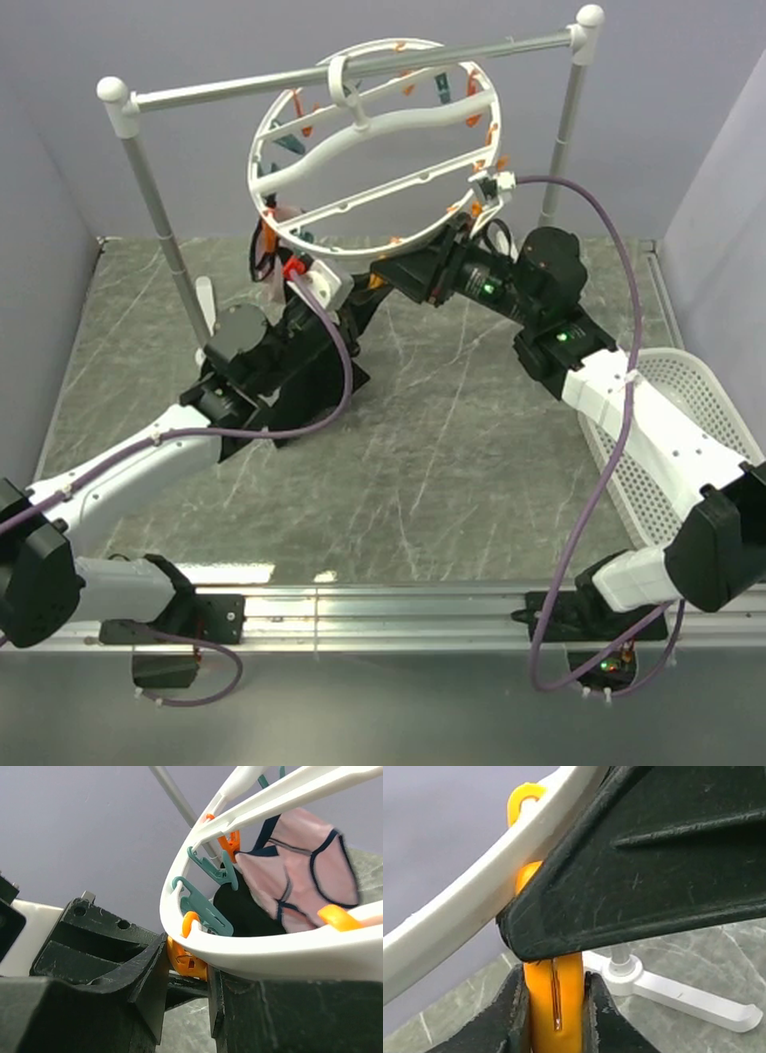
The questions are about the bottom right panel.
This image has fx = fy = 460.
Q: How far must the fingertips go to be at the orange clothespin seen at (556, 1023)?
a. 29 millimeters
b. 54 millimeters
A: a
